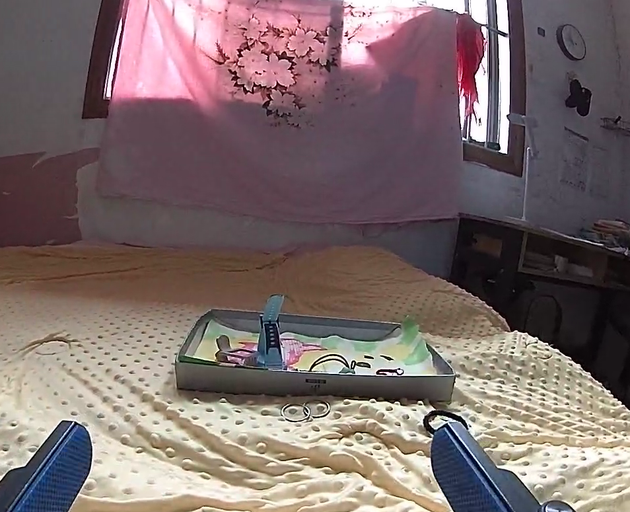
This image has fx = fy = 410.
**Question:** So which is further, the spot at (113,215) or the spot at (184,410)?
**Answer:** The spot at (113,215)

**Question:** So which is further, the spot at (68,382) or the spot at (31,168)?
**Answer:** The spot at (31,168)

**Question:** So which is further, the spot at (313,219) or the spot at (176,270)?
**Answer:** The spot at (313,219)

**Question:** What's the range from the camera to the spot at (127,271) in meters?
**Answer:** 1.2 meters

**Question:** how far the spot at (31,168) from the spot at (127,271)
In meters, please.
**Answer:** 0.6 meters

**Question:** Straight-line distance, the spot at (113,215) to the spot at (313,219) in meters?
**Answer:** 0.7 meters

